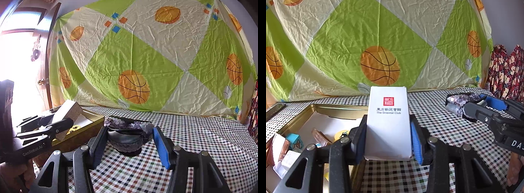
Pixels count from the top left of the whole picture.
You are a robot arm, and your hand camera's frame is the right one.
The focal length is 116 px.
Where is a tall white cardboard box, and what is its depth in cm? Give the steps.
Pixel: (388, 124)
Edge pixels: (367, 123), (410, 124)
Span in pixels = sqrt((410 - 367)^2 + (124 - 123)^2) = 43 px
Physical span ≈ 4.0 cm
Distance from the camera = focal length * physical span / span in pixels = 116 * 4.0 / 43 = 10.8 cm
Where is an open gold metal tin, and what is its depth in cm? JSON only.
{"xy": [297, 120], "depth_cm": 21.5}
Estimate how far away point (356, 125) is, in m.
0.282
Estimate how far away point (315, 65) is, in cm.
39.3
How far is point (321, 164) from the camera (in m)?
0.061
